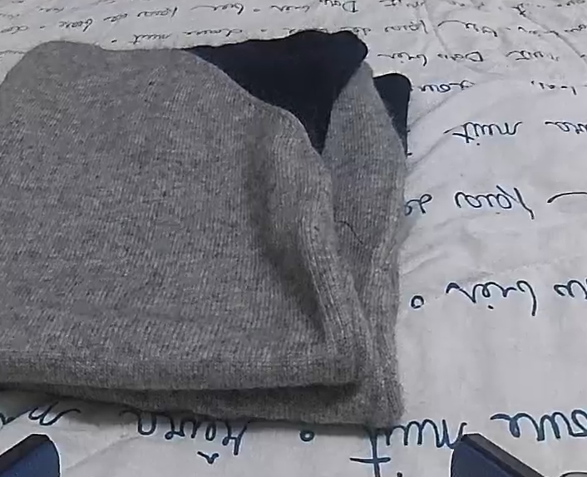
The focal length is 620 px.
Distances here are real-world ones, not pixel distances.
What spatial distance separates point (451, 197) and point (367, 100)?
60 millimetres

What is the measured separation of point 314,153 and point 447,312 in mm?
77

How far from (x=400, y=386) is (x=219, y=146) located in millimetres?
137

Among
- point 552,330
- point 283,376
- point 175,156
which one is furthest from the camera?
point 175,156

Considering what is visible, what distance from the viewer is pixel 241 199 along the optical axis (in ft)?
0.802

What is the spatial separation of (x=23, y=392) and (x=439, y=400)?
0.135m

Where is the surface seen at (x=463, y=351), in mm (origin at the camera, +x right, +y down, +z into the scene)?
(58, 38, 205)

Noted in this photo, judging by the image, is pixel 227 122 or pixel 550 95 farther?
pixel 550 95

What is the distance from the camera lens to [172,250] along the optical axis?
0.228m

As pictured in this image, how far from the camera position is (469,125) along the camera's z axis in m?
0.334

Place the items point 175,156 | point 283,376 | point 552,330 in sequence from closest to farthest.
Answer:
point 283,376, point 552,330, point 175,156

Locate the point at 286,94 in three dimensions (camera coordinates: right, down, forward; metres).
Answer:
(-0.003, -0.065, 0.276)

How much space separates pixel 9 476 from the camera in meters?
0.101

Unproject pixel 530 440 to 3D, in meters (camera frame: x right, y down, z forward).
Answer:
(0.072, 0.059, 0.172)

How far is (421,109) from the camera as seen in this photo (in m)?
0.355

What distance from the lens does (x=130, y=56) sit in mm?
343

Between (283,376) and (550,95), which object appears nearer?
(283,376)

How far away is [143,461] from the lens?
17.1 cm

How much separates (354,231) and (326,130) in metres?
0.054

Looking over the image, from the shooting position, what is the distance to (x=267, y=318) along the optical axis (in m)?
0.193

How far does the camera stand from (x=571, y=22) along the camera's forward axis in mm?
492

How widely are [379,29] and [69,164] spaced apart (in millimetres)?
311

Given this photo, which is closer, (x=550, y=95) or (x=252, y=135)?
(x=252, y=135)
